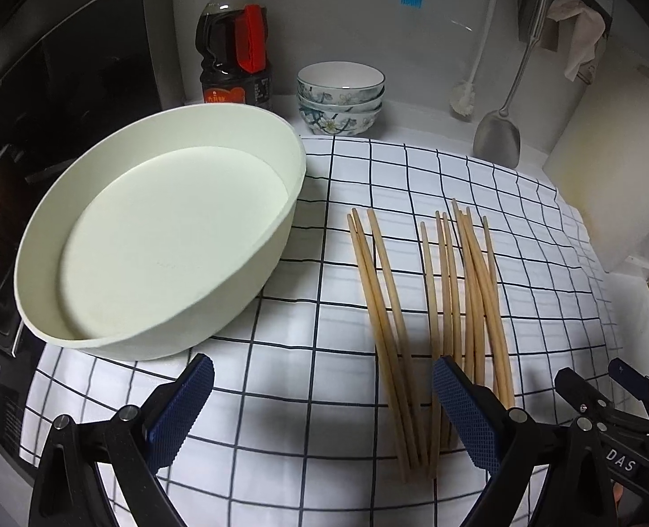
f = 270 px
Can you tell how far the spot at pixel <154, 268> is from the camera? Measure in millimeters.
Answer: 196 mm.
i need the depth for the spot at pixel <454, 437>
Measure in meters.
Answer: 0.157 m.
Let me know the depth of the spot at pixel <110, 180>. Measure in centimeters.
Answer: 25.7 cm.
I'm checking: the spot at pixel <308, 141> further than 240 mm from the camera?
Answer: Yes.
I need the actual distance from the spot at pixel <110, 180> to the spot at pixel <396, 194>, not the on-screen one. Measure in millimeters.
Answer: 357 mm.
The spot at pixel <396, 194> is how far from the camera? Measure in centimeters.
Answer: 30.5 cm.
